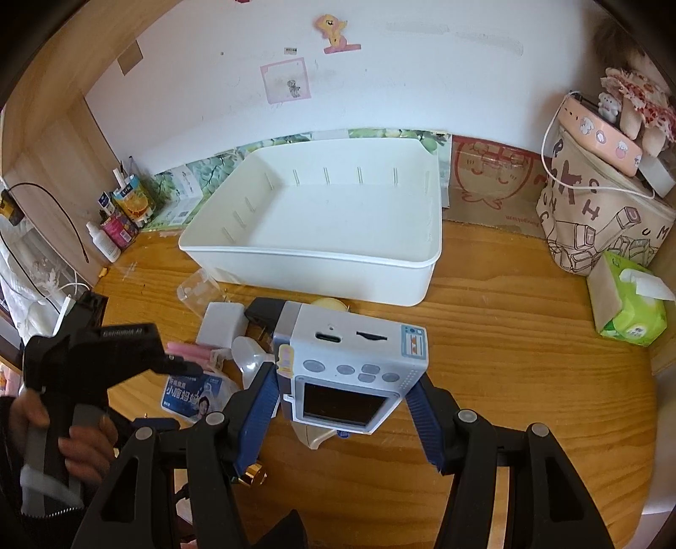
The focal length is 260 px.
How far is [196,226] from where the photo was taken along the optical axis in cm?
30.9

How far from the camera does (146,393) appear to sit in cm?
27.4

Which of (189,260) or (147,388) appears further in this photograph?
(189,260)

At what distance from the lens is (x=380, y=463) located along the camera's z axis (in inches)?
7.95

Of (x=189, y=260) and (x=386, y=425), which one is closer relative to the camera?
(x=386, y=425)

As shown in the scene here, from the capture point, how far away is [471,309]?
26.7cm

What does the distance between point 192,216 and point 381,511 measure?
0.598 metres

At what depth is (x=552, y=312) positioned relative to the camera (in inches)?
9.52

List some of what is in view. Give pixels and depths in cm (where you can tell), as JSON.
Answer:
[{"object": "tissue pack", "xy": [630, 304]}, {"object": "empty white tray", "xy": [313, 256], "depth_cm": 22.9}, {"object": "printed bag", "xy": [600, 220]}, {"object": "blue box", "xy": [190, 393], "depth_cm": 23.1}]

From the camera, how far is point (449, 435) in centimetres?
6.7

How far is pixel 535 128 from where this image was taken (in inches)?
9.20

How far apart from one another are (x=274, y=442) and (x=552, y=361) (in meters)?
0.309

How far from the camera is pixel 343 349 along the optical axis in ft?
0.286

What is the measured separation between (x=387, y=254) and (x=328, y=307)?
108 millimetres

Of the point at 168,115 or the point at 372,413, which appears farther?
the point at 168,115

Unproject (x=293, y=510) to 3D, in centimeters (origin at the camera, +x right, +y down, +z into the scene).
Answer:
(-4.6, 20.0, 18.3)

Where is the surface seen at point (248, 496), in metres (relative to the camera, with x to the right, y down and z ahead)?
(-0.095, 0.201, 0.196)

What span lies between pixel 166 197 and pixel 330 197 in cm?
48.2
